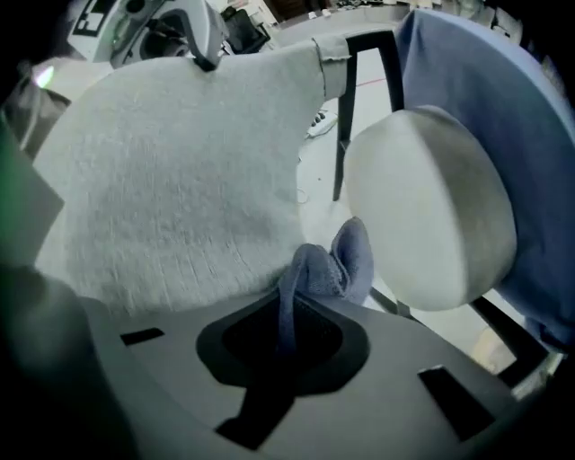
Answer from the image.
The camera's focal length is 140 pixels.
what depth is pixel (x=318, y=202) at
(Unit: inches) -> About 30.1 inches
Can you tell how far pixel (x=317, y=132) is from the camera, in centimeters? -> About 76.9 centimeters
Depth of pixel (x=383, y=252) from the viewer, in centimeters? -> About 23.6 centimeters
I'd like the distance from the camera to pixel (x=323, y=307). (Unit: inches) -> About 3.1 inches
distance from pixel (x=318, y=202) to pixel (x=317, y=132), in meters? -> About 0.473 meters
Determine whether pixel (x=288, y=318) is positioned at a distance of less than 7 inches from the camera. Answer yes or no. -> Yes
